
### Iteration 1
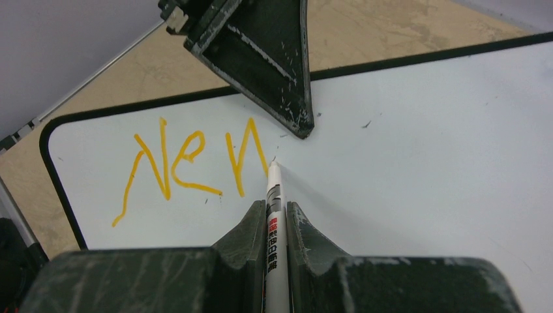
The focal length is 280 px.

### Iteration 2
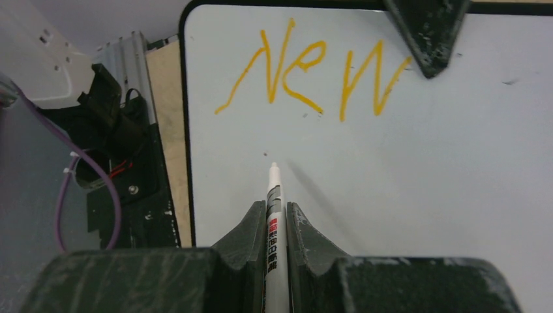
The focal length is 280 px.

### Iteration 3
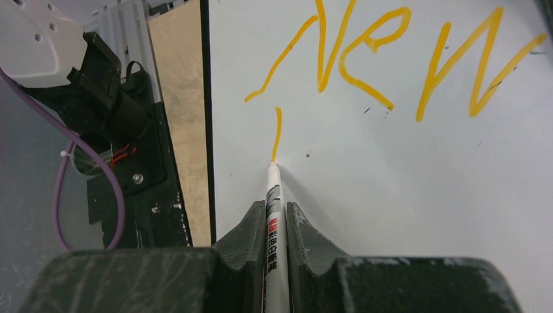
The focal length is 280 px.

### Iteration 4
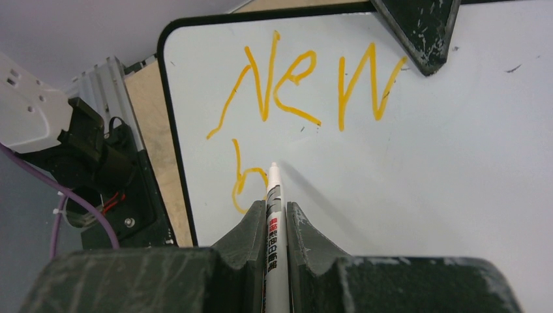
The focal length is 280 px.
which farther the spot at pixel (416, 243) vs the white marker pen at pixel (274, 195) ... the spot at pixel (416, 243)
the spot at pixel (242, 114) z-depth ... 192 mm
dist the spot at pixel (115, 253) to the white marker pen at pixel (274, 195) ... 111 mm
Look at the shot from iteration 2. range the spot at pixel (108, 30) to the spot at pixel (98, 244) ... 435 mm
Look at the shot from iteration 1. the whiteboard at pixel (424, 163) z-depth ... 181 mm
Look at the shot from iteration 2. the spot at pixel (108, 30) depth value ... 570 mm
